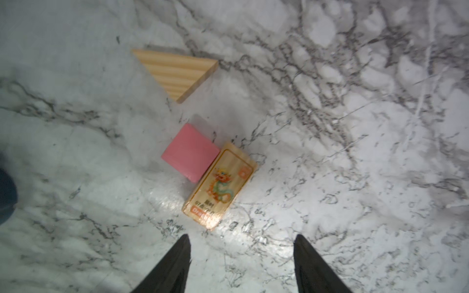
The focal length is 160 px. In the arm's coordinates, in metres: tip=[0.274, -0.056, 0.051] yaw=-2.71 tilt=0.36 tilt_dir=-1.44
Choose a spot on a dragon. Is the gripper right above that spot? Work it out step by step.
Dragon: pixel (220, 184)
Going straight down, the gripper lands at: (233, 206)
Error right in the image ≈ -0.011 m
Error up in the image ≈ 0.022 m
Image right, in the arm's axes = (cos(yaw), sin(yaw)) = (cos(-2.71), sin(-2.71)) = (-0.908, -0.418)
Image up, in the arm's axes = (-sin(yaw), cos(yaw)) = (0.418, -0.908)
Move = error right × image right + error up × image up = -0.011 × (-0.908, -0.418) + 0.022 × (0.418, -0.908) = (0.019, -0.015) m
Goal = tip + move = (0.274, -0.056) + (0.019, -0.015) = (0.293, -0.071) m
Distance to move = √(0.019² + (-0.015)²) = 0.024 m
Lined up (within 0.02 m)? 0.024 ≥ 0.02, so no
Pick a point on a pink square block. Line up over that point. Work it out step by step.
Pink square block: pixel (189, 151)
Going straight down, the gripper lands at: (233, 206)
Error right in the image ≈ -0.031 m
Error up in the image ≈ 0.046 m
Image right, in the arm's axes = (cos(yaw), sin(yaw)) = (cos(-2.71), sin(-2.71)) = (-0.908, -0.418)
Image up, in the arm's axes = (-sin(yaw), cos(yaw)) = (0.418, -0.908)
Move = error right × image right + error up × image up = -0.031 × (-0.908, -0.418) + 0.046 × (0.418, -0.908) = (0.047, -0.029) m
Goal = tip + move = (0.274, -0.056) + (0.047, -0.029) = (0.321, -0.085) m
Distance to move = √(0.047² + (-0.029)²) = 0.055 m
Lined up before moving (within 0.02 m)? 0.055 ≥ 0.02, so no
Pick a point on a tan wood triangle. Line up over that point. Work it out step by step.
Tan wood triangle: pixel (177, 72)
Going straight down, the gripper lands at: (233, 206)
Error right in the image ≈ -0.037 m
Error up in the image ≈ 0.096 m
Image right, in the arm's axes = (cos(yaw), sin(yaw)) = (cos(-2.71), sin(-2.71)) = (-0.908, -0.418)
Image up, in the arm's axes = (-sin(yaw), cos(yaw)) = (0.418, -0.908)
Move = error right × image right + error up × image up = -0.037 × (-0.908, -0.418) + 0.096 × (0.418, -0.908) = (0.074, -0.072) m
Goal = tip + move = (0.274, -0.056) + (0.074, -0.072) = (0.348, -0.128) m
Distance to move = √(0.074² + (-0.072)²) = 0.103 m
Lined up before moving (within 0.02 m)? 0.103 ≥ 0.02, so no
